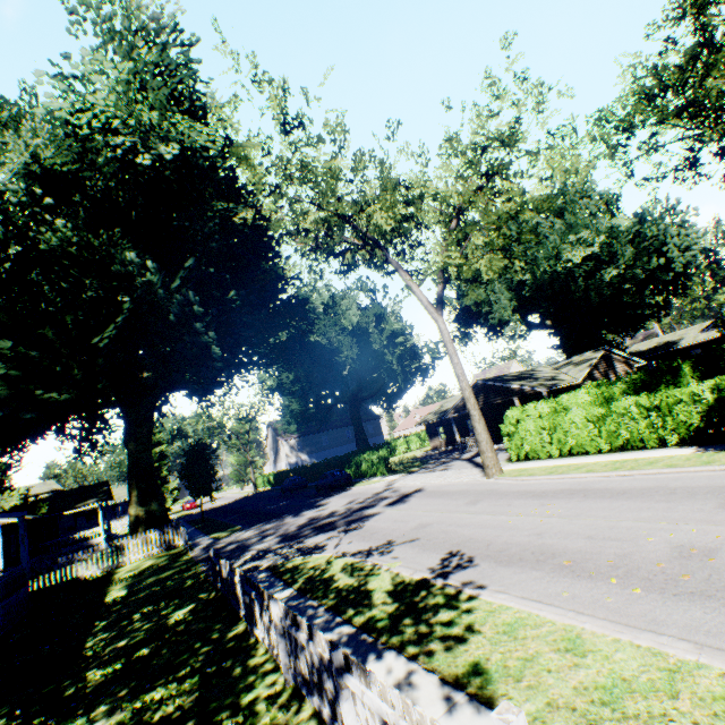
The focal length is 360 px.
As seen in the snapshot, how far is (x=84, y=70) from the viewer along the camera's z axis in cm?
1412

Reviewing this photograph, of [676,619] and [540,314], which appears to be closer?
[676,619]

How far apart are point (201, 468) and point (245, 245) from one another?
69.6 ft

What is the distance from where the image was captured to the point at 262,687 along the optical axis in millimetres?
6113

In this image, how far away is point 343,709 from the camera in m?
4.03

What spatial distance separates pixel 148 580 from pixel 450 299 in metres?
43.1

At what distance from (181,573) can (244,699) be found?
1229cm

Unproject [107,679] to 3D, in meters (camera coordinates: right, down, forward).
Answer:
(-5.59, 6.92, 7.93)

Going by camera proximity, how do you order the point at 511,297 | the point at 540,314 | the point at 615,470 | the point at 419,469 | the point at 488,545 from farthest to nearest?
the point at 540,314
the point at 511,297
the point at 419,469
the point at 615,470
the point at 488,545

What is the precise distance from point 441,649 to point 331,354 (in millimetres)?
42500

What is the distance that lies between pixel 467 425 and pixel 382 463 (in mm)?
12198

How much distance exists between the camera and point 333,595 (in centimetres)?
885

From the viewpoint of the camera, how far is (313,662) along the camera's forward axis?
197 inches

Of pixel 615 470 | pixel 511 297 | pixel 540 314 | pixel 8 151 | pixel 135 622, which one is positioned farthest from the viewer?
pixel 540 314

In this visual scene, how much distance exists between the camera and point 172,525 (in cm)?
2552

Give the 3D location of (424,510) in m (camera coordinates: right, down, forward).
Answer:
(2.63, 6.29, 15.41)

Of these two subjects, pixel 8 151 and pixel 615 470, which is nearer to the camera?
pixel 615 470

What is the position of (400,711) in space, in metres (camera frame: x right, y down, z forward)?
(0.33, 3.08, 3.20)

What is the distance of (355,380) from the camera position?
190 feet

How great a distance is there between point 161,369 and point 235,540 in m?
10.2

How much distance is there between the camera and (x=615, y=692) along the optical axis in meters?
4.05

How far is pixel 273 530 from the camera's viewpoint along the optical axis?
66.0 feet

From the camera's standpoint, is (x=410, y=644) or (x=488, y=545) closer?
(x=410, y=644)
